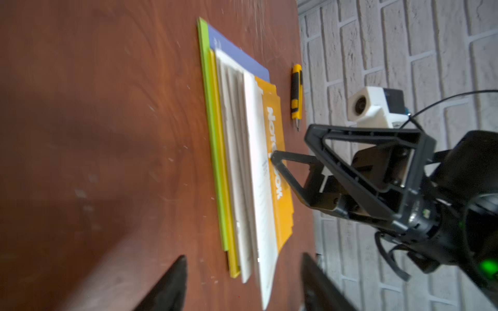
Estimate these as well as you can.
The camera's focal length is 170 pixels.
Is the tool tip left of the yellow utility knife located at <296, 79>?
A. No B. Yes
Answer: B
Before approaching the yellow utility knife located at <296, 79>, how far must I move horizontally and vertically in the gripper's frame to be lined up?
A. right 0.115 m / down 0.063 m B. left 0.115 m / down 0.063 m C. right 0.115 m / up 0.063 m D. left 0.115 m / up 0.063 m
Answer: C
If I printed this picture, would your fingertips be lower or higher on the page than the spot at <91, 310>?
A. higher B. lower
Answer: A
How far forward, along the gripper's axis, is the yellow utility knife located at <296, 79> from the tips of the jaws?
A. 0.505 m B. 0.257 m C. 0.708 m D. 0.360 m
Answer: D
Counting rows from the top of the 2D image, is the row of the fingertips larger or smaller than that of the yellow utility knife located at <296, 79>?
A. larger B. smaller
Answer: A
